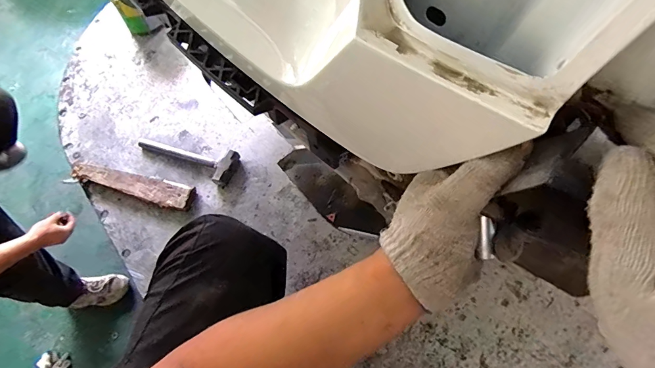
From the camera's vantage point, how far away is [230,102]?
1.209m

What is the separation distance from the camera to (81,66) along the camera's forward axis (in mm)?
1309

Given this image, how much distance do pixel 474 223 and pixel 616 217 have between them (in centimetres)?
8.5

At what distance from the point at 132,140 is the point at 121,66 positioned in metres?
0.350

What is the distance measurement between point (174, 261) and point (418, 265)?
1.047 ft

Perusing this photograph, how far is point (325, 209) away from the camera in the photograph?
1600 millimetres

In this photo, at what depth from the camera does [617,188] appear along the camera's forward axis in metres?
0.186

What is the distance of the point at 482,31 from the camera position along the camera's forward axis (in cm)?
26.3

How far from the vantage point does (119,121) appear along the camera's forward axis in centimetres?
118.4

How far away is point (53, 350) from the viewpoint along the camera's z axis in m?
1.389

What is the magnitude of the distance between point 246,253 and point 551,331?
78.1 centimetres

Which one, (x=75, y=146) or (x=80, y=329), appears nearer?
(x=75, y=146)

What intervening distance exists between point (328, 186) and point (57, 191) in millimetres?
1272

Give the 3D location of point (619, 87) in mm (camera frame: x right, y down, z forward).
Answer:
(176, -58, 234)

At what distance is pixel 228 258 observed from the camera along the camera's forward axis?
1.492ft

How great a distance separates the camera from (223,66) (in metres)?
0.441

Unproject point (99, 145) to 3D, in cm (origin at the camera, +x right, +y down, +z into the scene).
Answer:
(-72.7, -12.3, 114.6)

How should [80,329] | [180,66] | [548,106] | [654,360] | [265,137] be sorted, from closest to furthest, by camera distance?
[654,360] → [548,106] → [265,137] → [180,66] → [80,329]

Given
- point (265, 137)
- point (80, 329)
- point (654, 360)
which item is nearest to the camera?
point (654, 360)

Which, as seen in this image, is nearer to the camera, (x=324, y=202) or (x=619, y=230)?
(x=619, y=230)

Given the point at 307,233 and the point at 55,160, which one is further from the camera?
the point at 55,160

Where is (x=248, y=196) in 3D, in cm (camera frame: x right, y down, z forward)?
(-23.0, 3.5, 105.7)

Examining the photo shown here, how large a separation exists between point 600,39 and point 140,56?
4.717 ft
